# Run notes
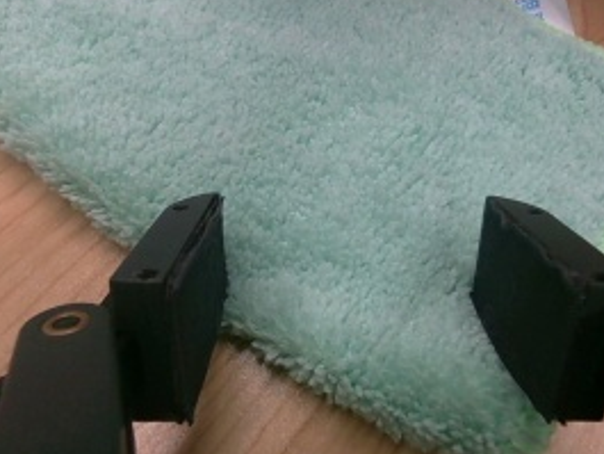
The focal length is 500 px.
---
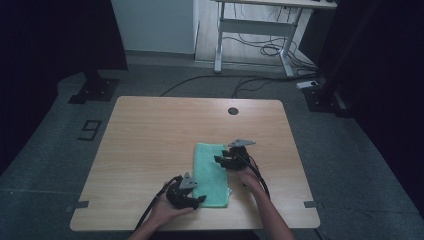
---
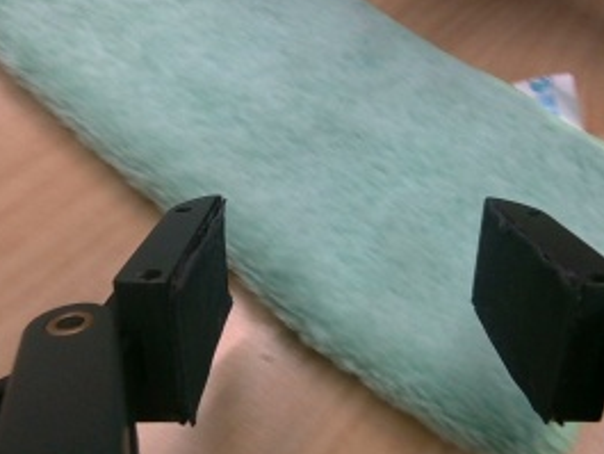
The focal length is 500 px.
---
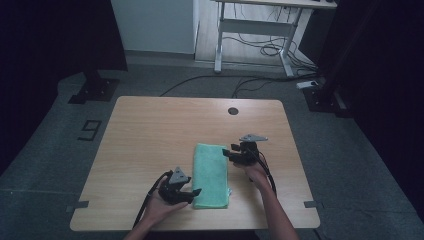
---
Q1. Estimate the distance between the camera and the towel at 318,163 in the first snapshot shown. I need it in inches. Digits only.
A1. 4.9

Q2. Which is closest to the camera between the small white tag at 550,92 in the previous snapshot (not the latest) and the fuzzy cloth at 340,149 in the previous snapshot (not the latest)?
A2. fuzzy cloth

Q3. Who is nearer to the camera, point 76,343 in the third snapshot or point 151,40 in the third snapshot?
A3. point 76,343 in the third snapshot

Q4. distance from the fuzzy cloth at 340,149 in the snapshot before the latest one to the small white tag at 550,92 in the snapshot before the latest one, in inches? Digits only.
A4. 3.9

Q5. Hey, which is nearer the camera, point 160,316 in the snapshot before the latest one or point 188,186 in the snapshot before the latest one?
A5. point 160,316 in the snapshot before the latest one

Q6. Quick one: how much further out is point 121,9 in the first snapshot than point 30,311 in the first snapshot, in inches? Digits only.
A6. 1.7

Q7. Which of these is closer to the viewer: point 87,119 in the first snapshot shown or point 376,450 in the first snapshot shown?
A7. point 376,450 in the first snapshot shown

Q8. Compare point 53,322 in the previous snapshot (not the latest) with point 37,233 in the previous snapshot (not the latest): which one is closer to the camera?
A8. point 53,322 in the previous snapshot (not the latest)

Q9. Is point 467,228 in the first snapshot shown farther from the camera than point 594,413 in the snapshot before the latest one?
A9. Yes.

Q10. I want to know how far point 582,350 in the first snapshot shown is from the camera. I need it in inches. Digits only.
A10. 2.7

